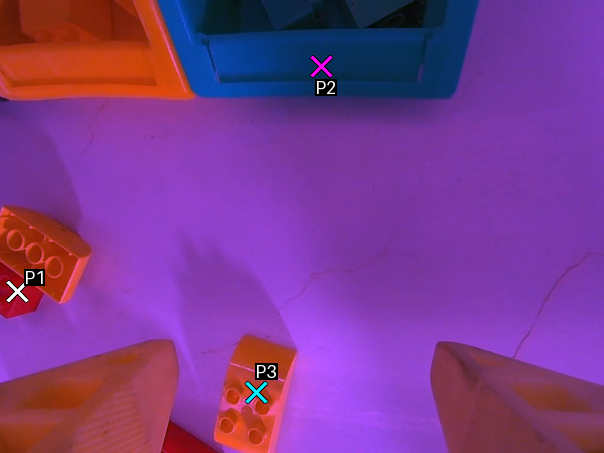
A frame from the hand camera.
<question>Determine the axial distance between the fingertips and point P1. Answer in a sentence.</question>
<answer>The along-axis distance from the fingertips to point P1 works out to 11.1cm.</answer>
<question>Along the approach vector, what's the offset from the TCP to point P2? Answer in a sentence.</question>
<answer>The forward distance from the fingertips along the tool axis to point P2 is 10.0cm.</answer>
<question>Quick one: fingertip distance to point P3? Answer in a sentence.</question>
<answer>Right now, point P3 is 11.0cm from the gripper tips.</answer>
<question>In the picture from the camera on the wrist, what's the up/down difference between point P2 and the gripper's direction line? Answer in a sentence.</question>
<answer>Viewed through the wrist-mounted camera, point P2 is displaced vertically from the gripper's boresight by 6.3cm up.</answer>
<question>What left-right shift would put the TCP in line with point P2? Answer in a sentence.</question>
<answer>Measured left/right from the fingertips, point P2 sits 0.7cm to the right.</answer>
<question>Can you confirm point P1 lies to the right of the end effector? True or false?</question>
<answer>False</answer>
